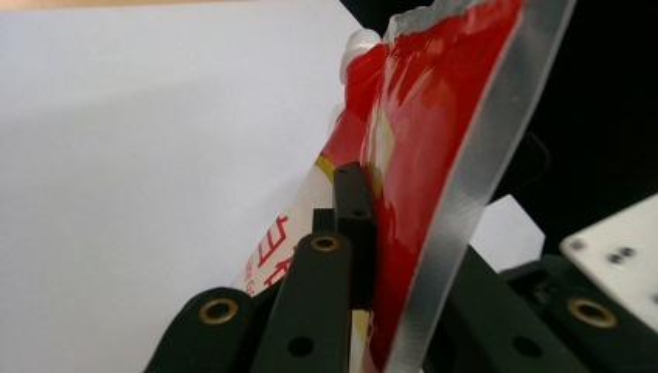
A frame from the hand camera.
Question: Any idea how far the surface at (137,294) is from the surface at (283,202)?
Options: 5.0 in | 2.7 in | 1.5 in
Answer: 5.0 in

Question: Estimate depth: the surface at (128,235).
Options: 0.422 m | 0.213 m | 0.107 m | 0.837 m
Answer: 0.213 m

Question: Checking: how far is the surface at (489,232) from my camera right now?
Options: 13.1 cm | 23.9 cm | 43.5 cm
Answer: 43.5 cm

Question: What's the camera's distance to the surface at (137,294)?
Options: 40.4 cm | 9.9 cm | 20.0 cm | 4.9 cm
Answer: 20.0 cm

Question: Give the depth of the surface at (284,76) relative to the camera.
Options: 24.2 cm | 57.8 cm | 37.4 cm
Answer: 37.4 cm

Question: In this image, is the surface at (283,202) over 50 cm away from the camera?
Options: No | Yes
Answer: No

